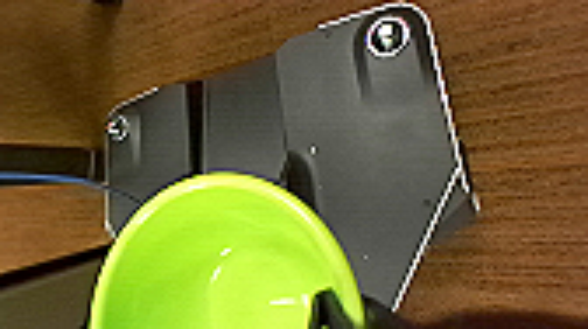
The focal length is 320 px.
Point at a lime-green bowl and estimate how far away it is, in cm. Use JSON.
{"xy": [218, 257], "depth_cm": 16.9}
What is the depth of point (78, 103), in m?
1.04
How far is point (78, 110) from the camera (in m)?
1.04
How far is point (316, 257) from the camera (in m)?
0.14
